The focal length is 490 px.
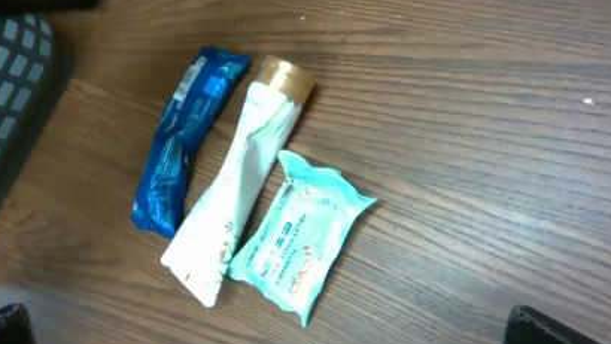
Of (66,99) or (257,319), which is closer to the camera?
(257,319)

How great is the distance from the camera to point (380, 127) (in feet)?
1.33

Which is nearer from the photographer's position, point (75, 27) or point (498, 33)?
point (498, 33)

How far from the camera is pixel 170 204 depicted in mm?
439

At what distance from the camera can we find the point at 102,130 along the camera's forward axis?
516 mm

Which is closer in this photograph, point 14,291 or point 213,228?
point 213,228

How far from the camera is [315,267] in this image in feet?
1.24

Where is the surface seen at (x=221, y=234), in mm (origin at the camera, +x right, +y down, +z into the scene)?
(-71, 52, 401)

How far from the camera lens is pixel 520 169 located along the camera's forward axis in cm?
36.3

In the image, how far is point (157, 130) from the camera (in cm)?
44.6

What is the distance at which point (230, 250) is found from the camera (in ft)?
1.31

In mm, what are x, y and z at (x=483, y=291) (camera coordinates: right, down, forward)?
(126, 85, 359)

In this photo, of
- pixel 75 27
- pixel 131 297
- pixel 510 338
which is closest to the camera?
pixel 510 338

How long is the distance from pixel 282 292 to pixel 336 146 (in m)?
0.13

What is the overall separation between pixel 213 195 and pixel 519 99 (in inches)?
9.90

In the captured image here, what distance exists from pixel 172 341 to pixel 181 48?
0.957 ft

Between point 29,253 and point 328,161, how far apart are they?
365mm

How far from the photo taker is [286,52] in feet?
1.47

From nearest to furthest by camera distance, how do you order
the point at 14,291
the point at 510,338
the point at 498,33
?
the point at 510,338
the point at 498,33
the point at 14,291

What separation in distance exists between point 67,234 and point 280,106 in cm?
29.2

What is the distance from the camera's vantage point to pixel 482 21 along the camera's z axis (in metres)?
0.39

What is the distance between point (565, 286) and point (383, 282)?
12.2cm

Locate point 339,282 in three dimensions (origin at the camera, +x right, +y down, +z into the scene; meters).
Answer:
(0.026, 0.089, 0.397)
